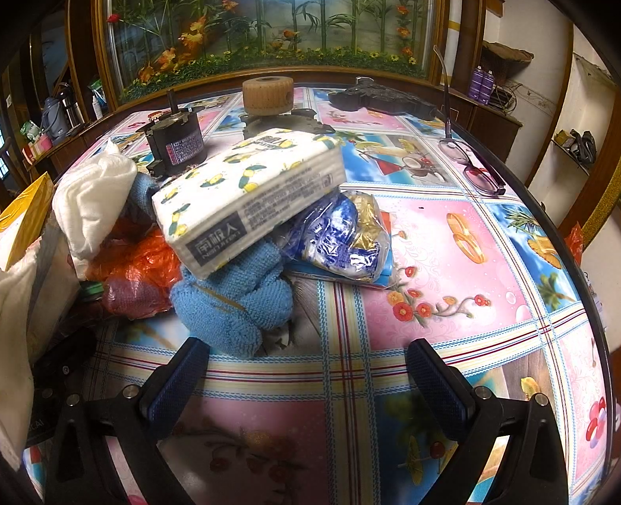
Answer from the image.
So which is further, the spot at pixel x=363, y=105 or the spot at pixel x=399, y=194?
spot at pixel x=363, y=105
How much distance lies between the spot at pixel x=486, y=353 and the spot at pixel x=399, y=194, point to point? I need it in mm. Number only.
144
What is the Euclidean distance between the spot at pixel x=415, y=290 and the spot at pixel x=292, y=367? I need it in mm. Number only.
85
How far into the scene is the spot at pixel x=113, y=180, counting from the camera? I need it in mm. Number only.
82
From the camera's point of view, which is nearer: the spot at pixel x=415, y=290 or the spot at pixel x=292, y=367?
spot at pixel x=292, y=367
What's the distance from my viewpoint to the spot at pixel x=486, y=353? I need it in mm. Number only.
105
